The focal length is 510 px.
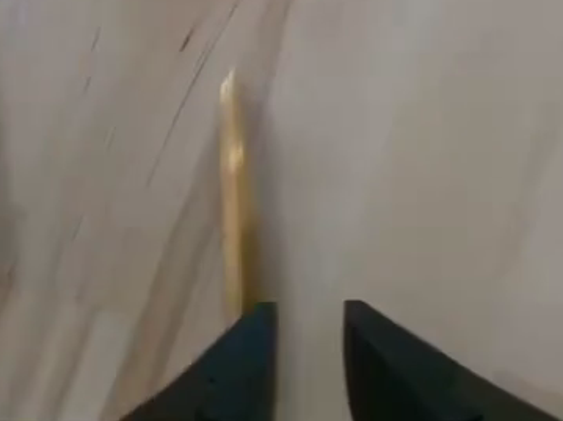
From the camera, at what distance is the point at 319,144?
0.136 meters

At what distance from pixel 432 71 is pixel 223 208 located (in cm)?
7.0

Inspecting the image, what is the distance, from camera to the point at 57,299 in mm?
120

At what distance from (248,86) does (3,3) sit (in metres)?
0.064

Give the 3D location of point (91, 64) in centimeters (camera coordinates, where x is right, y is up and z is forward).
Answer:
(-4.8, 3.7, 12.8)

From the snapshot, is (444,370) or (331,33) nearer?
(444,370)

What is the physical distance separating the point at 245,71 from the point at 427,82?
0.167 ft

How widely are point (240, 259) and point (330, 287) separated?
0.96 inches

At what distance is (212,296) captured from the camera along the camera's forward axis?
0.126m

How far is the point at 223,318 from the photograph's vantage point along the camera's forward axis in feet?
0.414

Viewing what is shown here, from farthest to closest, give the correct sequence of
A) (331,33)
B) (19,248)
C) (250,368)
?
(331,33) → (19,248) → (250,368)

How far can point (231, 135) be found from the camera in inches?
5.21

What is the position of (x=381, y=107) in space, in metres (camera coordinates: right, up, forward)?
(0.027, 0.028, 0.141)

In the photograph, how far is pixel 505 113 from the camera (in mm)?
147

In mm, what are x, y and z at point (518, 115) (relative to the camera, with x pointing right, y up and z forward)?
(68, 27, 148)

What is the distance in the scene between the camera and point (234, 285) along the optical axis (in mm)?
128

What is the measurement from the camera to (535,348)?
0.460ft

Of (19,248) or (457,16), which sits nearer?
(19,248)

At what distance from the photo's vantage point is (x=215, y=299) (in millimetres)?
127

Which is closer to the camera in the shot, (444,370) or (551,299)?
(444,370)

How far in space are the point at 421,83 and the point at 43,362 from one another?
0.401ft

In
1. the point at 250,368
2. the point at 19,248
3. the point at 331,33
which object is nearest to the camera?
the point at 250,368

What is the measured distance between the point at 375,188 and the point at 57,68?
0.087 metres
